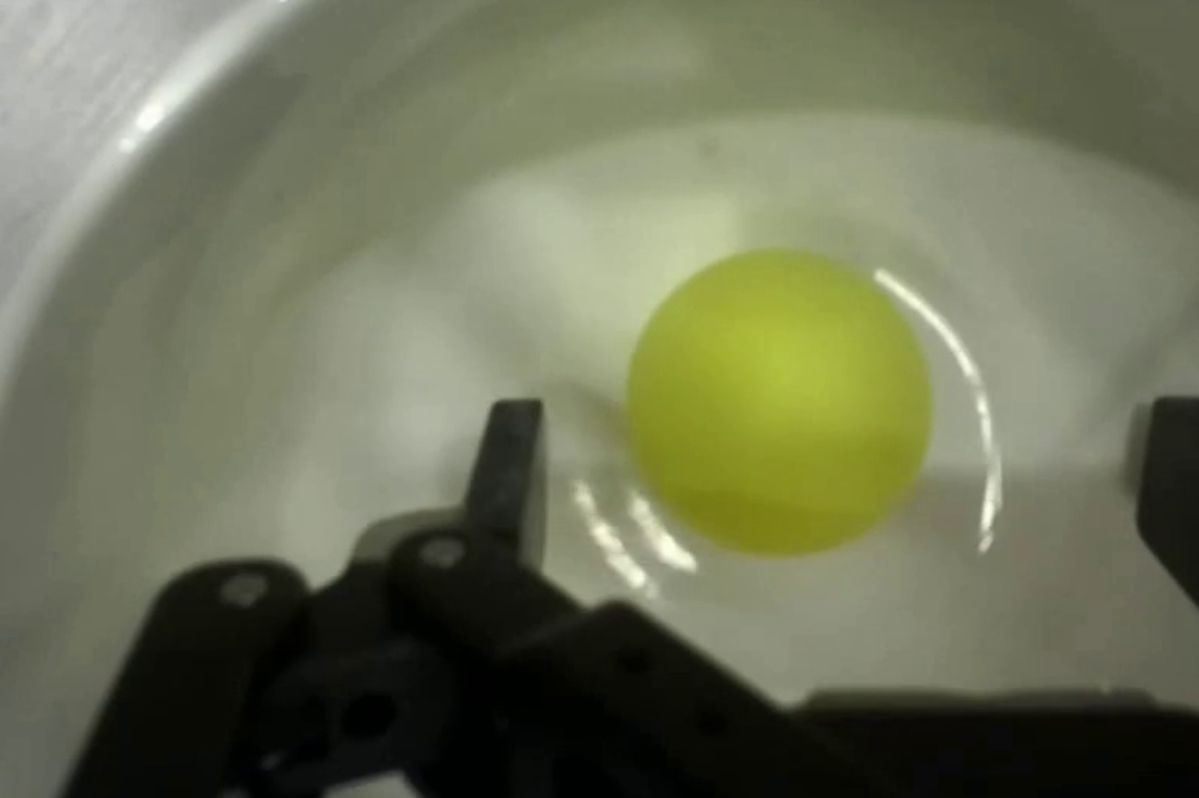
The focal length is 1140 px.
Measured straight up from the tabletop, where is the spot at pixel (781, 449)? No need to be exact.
Approx. 4 centimetres.
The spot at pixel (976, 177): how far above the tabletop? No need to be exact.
Approx. 2 centimetres.
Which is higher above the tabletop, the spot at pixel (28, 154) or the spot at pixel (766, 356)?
The spot at pixel (766, 356).
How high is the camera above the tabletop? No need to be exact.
Approx. 17 centimetres.
